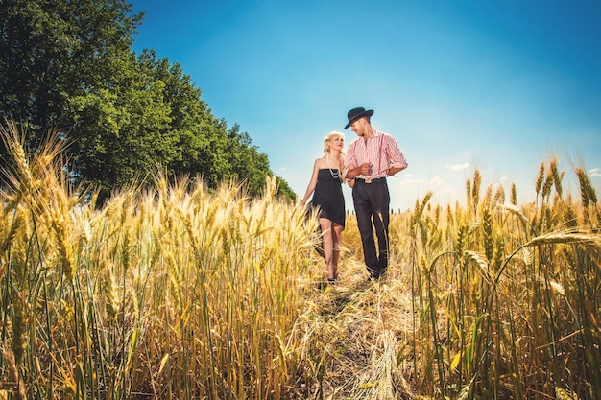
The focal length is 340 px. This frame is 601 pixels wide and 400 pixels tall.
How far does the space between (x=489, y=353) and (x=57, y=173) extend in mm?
2416

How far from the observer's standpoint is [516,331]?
71.5 inches

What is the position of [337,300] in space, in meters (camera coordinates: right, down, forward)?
(0.43, 1.17, 3.94)

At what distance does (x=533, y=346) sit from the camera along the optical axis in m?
1.66

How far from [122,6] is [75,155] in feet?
26.8

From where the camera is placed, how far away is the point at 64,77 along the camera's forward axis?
13.8 metres

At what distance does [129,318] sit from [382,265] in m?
3.26

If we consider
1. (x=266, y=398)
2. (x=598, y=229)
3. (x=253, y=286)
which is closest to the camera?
(x=598, y=229)

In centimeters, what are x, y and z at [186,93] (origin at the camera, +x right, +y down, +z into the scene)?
(-823, -771, 2452)

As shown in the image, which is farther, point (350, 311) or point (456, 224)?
point (350, 311)

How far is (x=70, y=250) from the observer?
1.08 m

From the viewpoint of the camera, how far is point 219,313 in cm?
195

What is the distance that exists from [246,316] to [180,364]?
57cm

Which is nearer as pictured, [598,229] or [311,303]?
[598,229]

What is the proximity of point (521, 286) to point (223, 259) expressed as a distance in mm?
1752

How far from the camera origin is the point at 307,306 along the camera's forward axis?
10.3 feet

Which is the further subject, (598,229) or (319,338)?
(319,338)

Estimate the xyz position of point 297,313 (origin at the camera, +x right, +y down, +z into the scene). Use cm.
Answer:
(-3, 92, 274)

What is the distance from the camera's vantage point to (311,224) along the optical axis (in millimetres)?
3658

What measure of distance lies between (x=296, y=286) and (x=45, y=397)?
1.63 m

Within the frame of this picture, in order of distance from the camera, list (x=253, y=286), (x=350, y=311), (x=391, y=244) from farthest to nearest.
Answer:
(x=391, y=244) > (x=350, y=311) > (x=253, y=286)

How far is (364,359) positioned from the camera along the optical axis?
97.5 inches

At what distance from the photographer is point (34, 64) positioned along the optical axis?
13227 mm
